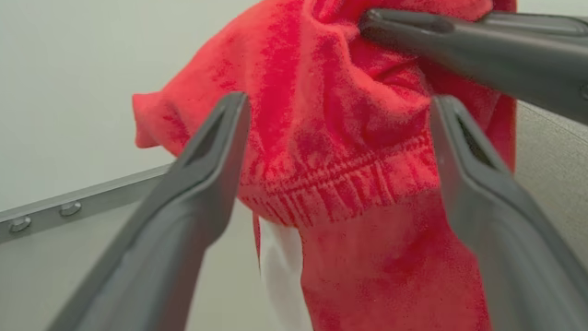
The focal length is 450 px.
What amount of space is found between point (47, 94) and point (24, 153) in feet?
0.38

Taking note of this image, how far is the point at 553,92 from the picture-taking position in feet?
0.41

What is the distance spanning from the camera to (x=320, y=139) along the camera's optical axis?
0.451ft

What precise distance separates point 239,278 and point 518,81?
714 mm

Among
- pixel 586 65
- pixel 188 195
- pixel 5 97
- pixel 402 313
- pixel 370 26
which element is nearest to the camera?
pixel 188 195

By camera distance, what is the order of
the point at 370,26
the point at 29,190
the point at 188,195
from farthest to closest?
the point at 29,190 → the point at 370,26 → the point at 188,195

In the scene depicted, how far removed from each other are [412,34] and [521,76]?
0.118 ft

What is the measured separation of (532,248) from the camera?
72mm

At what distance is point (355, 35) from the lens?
147 millimetres

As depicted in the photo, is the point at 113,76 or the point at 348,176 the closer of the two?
the point at 348,176

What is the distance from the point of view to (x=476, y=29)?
0.436ft

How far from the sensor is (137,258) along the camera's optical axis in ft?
0.24

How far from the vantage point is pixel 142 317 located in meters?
0.07

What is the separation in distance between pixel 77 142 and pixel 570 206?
766 mm

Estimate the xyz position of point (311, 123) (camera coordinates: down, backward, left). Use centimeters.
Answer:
(-1.3, -13.7, -0.6)

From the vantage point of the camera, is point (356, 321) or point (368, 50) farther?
point (356, 321)

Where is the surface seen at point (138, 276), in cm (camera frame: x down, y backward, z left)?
(1.6, -7.1, 2.2)

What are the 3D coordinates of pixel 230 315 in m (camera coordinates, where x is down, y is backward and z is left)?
(0.224, -0.742, 0.093)

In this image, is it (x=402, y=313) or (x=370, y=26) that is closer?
(x=370, y=26)

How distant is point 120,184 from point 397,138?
84.9 cm

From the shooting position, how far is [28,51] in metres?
0.70

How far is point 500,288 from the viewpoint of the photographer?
0.07m

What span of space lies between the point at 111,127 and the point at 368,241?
0.74 meters
